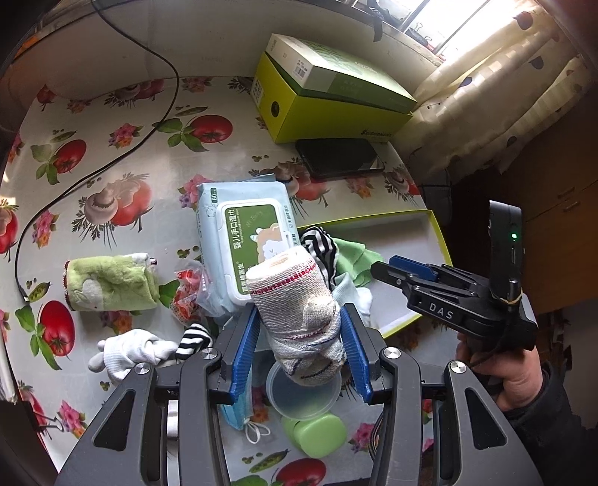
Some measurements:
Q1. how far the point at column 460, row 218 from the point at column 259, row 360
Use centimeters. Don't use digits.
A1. one hundred three centimetres

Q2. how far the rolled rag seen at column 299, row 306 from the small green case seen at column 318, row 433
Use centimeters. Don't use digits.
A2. sixteen centimetres

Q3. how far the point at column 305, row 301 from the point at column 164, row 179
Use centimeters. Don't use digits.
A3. twenty-five centimetres

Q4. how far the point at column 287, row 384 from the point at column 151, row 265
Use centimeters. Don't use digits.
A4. seventeen centimetres

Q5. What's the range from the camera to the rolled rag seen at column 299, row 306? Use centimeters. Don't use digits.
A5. eleven centimetres

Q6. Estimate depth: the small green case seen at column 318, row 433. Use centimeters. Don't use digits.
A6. seventeen centimetres

